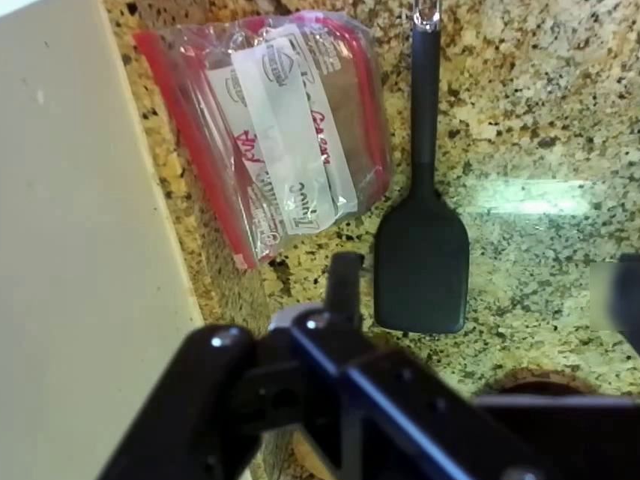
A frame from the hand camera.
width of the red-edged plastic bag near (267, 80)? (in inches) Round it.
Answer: Roughly 6 inches
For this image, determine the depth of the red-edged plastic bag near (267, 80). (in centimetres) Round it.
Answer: Roughly 38 centimetres
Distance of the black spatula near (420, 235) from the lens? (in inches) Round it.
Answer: Roughly 21 inches
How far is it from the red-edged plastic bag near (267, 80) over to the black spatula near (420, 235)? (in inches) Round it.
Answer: Roughly 8 inches
